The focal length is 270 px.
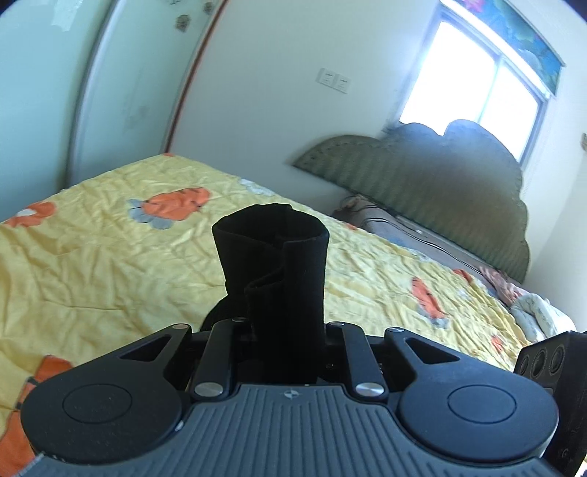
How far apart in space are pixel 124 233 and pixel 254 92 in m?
1.272

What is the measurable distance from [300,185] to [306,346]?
149.3 centimetres

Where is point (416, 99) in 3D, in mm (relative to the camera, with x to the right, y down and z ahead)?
(749, -868, 1322)

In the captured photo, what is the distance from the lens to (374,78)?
1.260 metres

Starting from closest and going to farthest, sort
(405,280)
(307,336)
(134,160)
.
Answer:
(307,336)
(405,280)
(134,160)

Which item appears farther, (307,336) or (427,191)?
(427,191)

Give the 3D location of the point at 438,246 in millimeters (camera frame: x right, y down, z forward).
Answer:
(810, -1, 1336)

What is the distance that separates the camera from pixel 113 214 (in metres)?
0.363

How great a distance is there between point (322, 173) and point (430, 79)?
92.3cm

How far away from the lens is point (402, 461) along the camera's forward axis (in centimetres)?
3.8

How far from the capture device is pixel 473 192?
1.456m

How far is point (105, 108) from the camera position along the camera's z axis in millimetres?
729

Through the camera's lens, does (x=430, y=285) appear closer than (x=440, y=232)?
Yes

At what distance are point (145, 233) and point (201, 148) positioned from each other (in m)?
1.252

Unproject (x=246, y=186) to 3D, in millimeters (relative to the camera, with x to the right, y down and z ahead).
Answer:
(-121, -167, 752)

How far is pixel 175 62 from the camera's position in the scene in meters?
1.025

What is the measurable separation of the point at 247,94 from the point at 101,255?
133.1cm

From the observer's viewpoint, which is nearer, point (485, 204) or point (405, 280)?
point (405, 280)

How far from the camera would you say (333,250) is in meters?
0.613

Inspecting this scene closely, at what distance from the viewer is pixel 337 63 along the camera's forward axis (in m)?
1.231

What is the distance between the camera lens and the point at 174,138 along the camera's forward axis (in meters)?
1.425

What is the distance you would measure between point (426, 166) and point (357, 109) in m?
0.515

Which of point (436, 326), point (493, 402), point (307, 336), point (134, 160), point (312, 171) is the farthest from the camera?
point (312, 171)
